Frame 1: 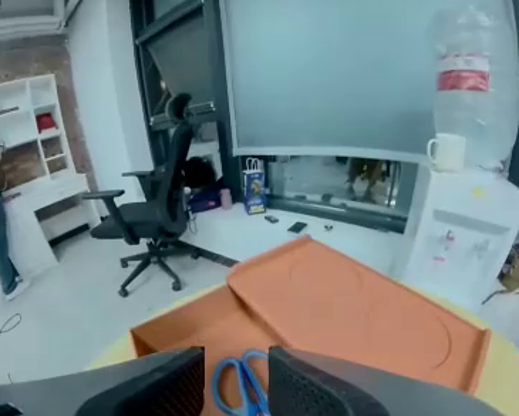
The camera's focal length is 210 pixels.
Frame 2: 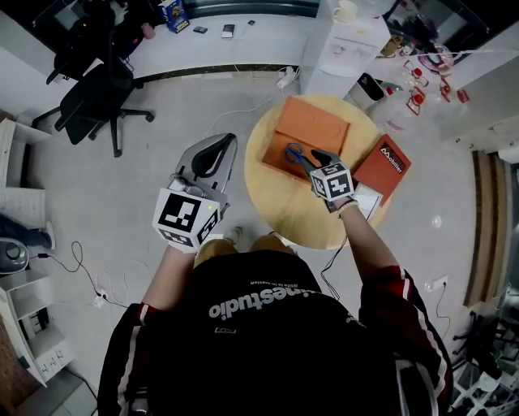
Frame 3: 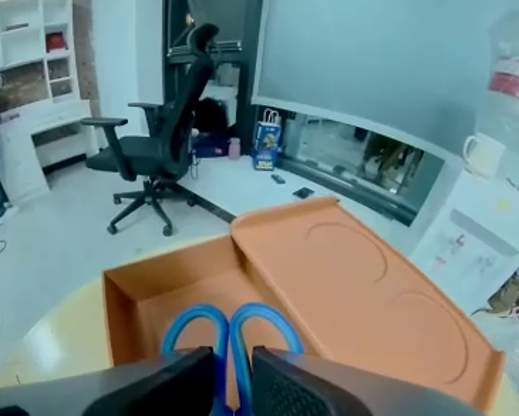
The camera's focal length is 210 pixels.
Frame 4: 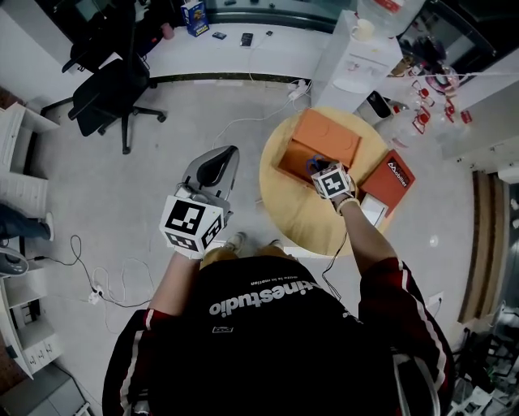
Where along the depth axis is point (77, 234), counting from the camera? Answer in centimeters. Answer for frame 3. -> ~120.2cm
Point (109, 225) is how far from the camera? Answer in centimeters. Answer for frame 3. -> ~124.3cm
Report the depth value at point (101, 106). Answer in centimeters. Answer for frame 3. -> ~201.0cm
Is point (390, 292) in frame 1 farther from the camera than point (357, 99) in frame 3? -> no
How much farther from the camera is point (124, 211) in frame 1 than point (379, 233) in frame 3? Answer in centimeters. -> 31.9cm
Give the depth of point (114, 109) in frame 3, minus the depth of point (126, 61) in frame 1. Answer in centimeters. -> 31.5cm
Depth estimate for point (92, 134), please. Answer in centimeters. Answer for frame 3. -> ~194.6cm
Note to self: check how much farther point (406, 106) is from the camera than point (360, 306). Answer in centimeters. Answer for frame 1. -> ~77.4cm
